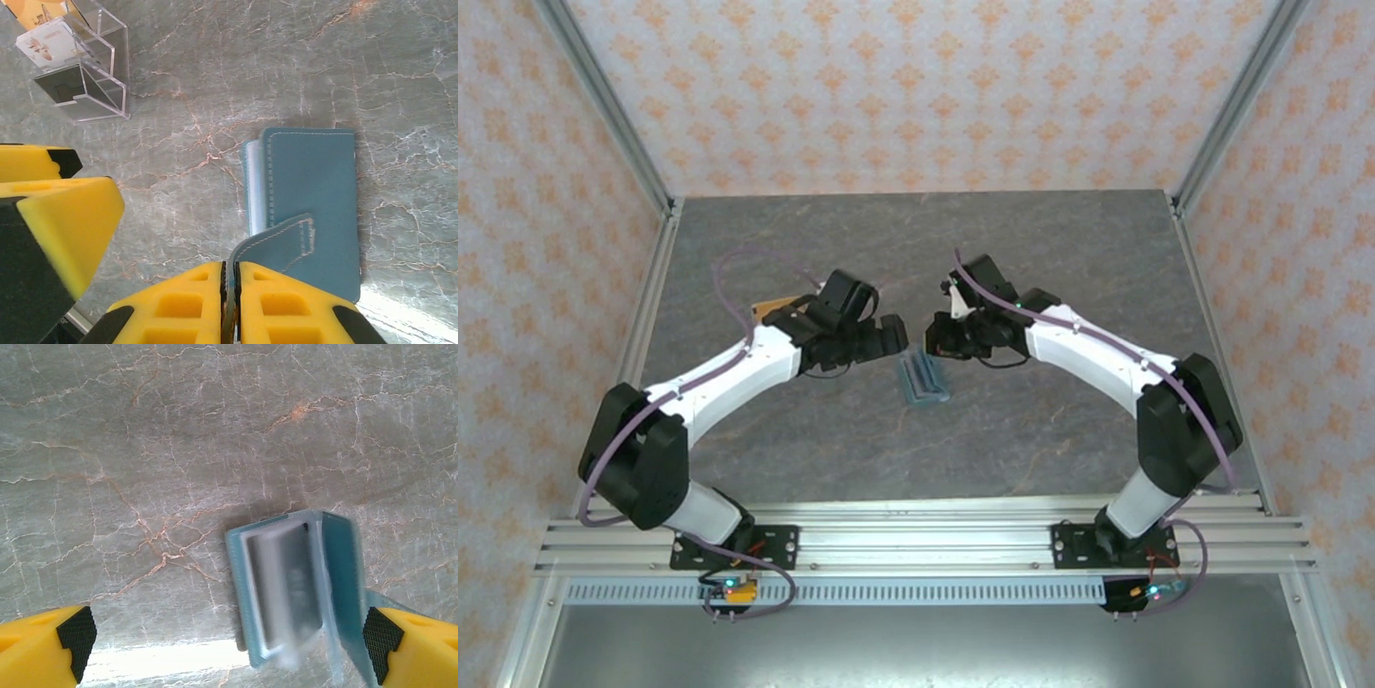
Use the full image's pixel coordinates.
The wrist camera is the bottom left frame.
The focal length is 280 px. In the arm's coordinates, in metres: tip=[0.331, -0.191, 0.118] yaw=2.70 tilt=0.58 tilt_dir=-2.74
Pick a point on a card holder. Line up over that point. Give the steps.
Card holder: pixel (340, 559)
Spot straight below the gripper: (168, 565)
Offset right in the image ≈ 0.128 m
Offset up in the image ≈ -0.002 m
Image right, in the arm's axes = (cos(yaw), sin(yaw)) = (cos(2.70), sin(2.70)) = (-0.904, 0.427)
Image up, in the arm's axes = (-sin(yaw), cos(yaw)) = (-0.427, -0.904)
Move = offset right × image right + offset up × image up = 0.128 × (-0.904, 0.427) + (-0.002) × (-0.427, -0.904) = (-0.115, 0.056) m
Target = tip + move = (0.331, -0.191) + (-0.115, 0.056) = (0.216, -0.135) m
Length of the move = √((-0.115)² + 0.056²) = 0.128 m
Lined up to begin with (within 0.02 m)? 0.128 ≥ 0.02, so no
